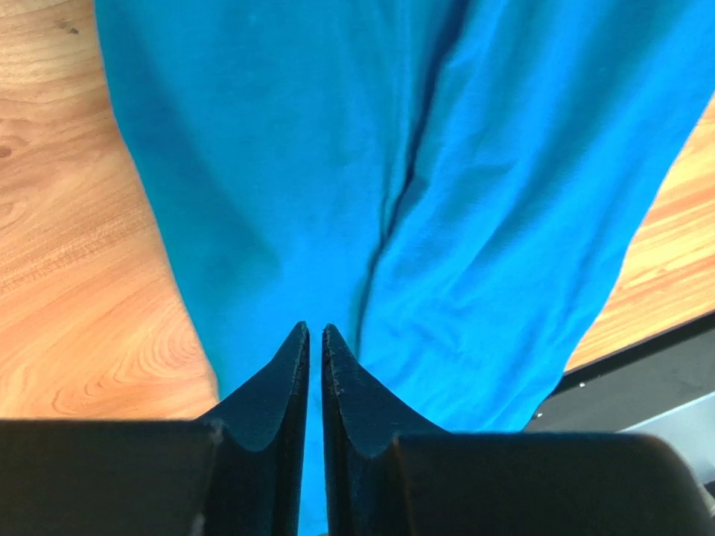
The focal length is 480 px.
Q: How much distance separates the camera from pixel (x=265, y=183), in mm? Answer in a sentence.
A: Seen from the camera, pixel (x=265, y=183) lies at a depth of 150mm.
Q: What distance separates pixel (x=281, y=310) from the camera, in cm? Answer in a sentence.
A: In camera coordinates, pixel (x=281, y=310) has a depth of 19.1cm.
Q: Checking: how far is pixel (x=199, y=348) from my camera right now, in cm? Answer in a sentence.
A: From the viewpoint of this photo, pixel (x=199, y=348) is 19.7cm away.
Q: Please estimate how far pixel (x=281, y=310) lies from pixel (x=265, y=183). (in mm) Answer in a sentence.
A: The vector from pixel (x=281, y=310) to pixel (x=265, y=183) has a length of 59mm.
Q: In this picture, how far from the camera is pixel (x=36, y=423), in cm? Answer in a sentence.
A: From the lens, pixel (x=36, y=423) is about 3.1cm away.
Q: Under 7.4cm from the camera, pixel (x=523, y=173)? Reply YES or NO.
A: NO.
